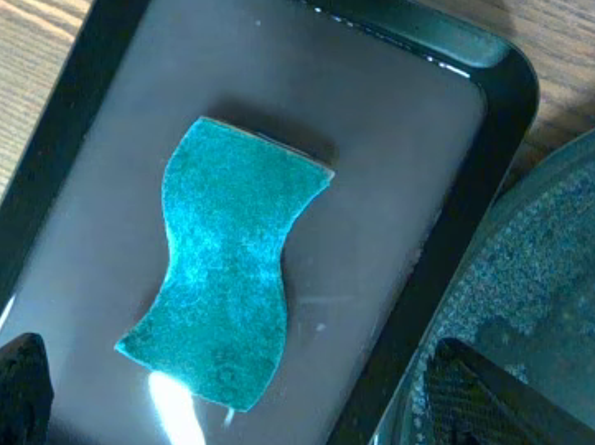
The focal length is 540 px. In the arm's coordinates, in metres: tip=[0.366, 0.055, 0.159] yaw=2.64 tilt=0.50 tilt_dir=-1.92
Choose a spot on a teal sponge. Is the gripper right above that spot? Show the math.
Teal sponge: pixel (226, 266)
Going straight down, the gripper lands at: (261, 265)
Gap right in the picture ≈ -0.015 m
Gap up in the picture ≈ 0.000 m
Picture right, in the arm's axes = (cos(yaw), sin(yaw)) = (cos(2.64), sin(2.64)) = (-0.877, 0.481)
Picture up, in the arm's axes = (-sin(yaw), cos(yaw)) = (-0.481, -0.877)
Move = gap right × picture right + gap up × picture up = -0.015 × (-0.877, 0.481) + 0.000 × (-0.481, -0.877) = (0.013, -0.007) m
Target = tip + move = (0.366, 0.055) + (0.013, -0.007) = (0.379, 0.048) m
Distance to move = √(0.013² + (-0.007)²) = 0.015 m
Lined up (within 0.02 m)? 0.015 < 0.02, so yes
